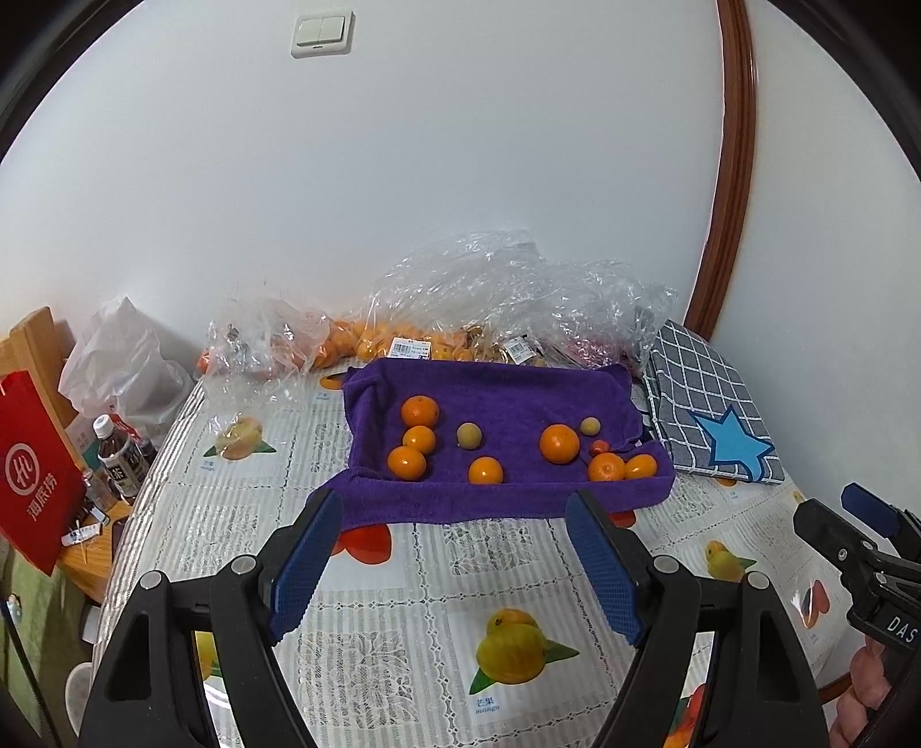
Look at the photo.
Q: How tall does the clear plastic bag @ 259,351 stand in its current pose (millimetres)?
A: 102
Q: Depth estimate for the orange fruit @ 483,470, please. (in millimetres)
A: 318
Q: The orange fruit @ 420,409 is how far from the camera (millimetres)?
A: 381
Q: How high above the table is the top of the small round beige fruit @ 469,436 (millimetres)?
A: 25
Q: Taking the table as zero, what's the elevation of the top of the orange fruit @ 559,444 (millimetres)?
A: 40
